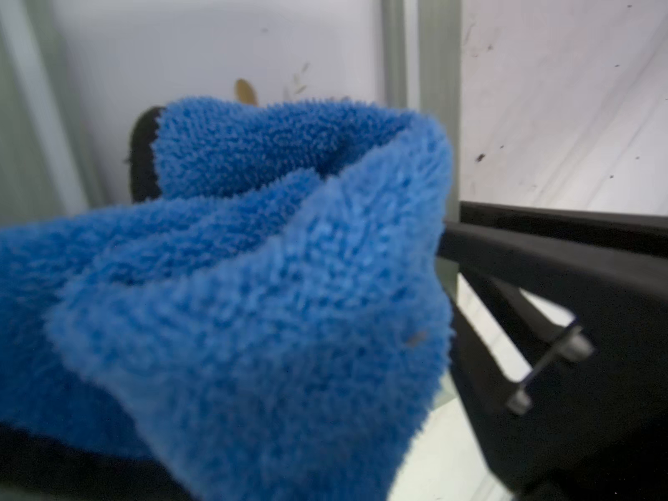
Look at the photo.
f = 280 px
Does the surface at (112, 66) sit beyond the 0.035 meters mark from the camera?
Yes.
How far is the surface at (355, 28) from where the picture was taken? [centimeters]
About 10 centimeters.
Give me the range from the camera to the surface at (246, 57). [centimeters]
About 9 centimeters.
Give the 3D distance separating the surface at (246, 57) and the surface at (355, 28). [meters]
About 0.04 meters.
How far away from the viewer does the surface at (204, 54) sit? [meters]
About 0.08 meters.
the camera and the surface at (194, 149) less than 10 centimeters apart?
Yes.
